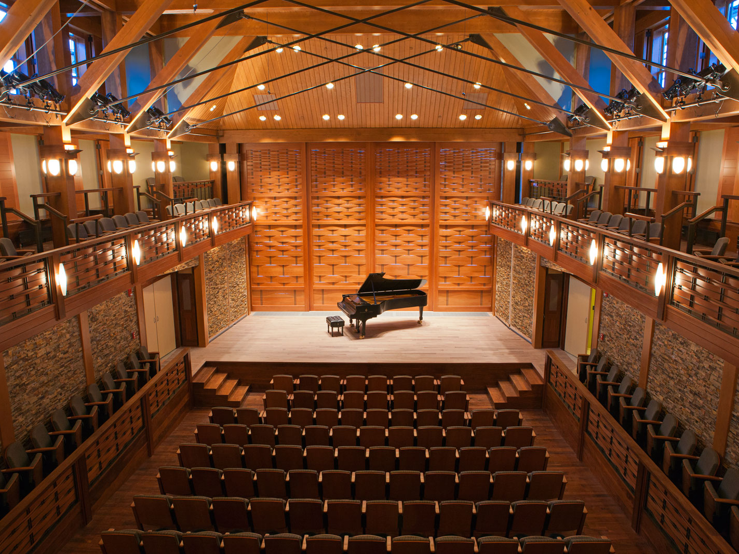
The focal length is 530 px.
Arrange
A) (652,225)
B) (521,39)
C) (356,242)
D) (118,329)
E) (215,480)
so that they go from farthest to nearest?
(356,242), (521,39), (118,329), (652,225), (215,480)

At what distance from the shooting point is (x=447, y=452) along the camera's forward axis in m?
8.25

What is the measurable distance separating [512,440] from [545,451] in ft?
2.48

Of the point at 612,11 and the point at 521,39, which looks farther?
the point at 521,39

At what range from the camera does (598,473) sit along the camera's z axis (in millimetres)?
9308

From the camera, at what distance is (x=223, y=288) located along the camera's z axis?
50.8 ft

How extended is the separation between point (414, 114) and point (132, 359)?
1049 centimetres

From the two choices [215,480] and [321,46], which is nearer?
[215,480]

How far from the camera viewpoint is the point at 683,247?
10.7m

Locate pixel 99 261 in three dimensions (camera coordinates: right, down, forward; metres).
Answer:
(-4.51, -0.26, 8.79)

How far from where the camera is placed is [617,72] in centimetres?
1097

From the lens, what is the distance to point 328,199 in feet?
56.4

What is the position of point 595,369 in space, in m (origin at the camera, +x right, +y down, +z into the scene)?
(4.61, 1.89, 10.78)

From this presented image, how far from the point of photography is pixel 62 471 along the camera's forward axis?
7420mm

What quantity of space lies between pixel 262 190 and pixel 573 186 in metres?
9.49

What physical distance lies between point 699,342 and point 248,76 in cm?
1288

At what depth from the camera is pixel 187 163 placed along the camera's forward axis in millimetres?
18758

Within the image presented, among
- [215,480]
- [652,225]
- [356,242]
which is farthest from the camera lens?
[356,242]

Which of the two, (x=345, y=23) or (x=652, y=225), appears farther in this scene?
(x=345, y=23)

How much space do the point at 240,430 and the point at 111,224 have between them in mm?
5236

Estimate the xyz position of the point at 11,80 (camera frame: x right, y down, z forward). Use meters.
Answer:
(-5.09, -2.79, 7.46)

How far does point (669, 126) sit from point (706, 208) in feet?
15.2

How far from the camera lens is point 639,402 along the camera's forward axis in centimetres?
914
